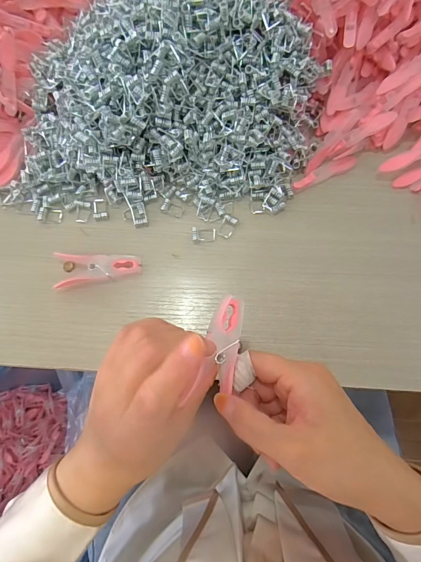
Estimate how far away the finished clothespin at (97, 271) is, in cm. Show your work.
Endpoints: (63, 268), (140, 271)
Actual size ≈ 7.3 cm
Apparent size = sqrt((140 - 63)^2 + (271 - 268)^2) = 77 px
Focal length ≈ 350 px
Depth = focal length * actual size / apparent size = 350 * 7.3 / 77 = 33.2 cm
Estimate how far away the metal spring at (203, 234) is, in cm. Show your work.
Endpoints: (191, 234), (216, 234)
Actual size ≈ 2.4 cm
Apparent size = 216 - 191 = 25 px
Depth = focal length * actual size / apparent size = 350 * 2.4 / 25 = 33.6 cm
